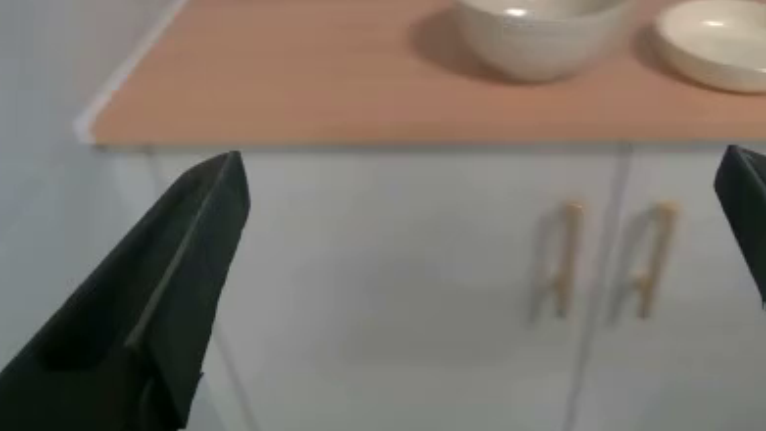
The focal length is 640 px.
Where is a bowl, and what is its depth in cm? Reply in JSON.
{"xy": [543, 2], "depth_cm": 56.5}
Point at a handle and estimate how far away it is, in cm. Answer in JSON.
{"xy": [665, 212], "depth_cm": 54.3}
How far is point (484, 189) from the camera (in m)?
0.524
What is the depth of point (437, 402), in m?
0.749
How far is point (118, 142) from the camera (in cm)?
46.8
